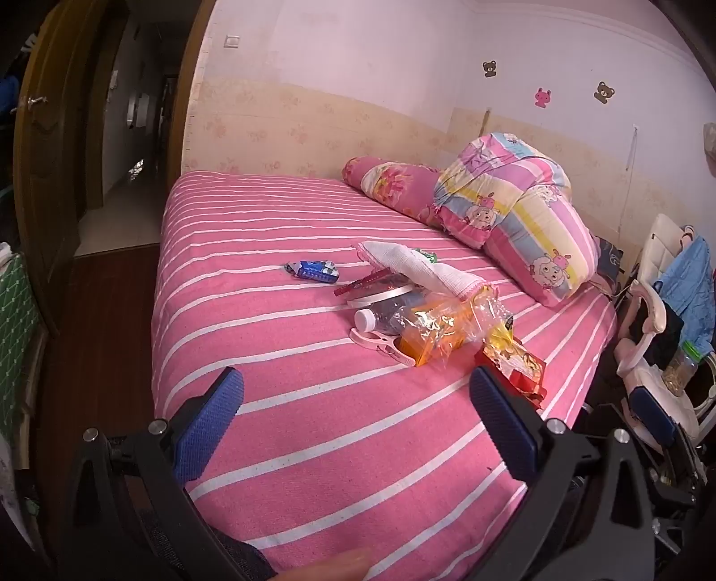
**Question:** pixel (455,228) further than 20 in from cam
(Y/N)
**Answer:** Y

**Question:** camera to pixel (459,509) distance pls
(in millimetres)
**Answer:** It's about 206 mm away.

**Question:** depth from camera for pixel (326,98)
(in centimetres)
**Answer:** Roughly 144.9 cm.

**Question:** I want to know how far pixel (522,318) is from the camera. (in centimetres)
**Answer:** Depth: 55.9 cm.

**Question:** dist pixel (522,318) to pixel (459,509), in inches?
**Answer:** Close to 19.0 in.

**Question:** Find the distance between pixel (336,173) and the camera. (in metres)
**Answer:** Maybe 1.830 m.

